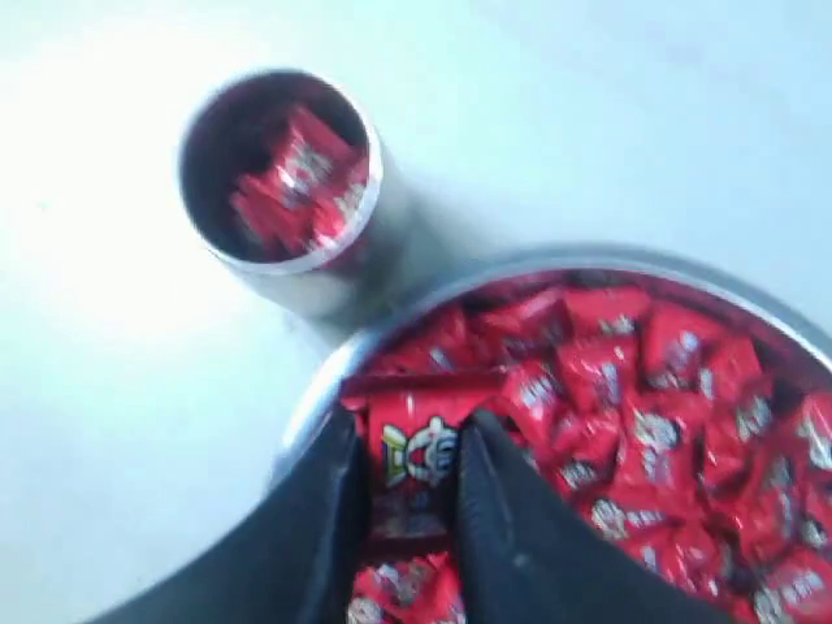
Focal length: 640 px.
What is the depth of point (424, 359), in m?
0.230
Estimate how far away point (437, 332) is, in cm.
23.0
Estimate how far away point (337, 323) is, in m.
0.267
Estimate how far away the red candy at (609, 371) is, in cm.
22.5
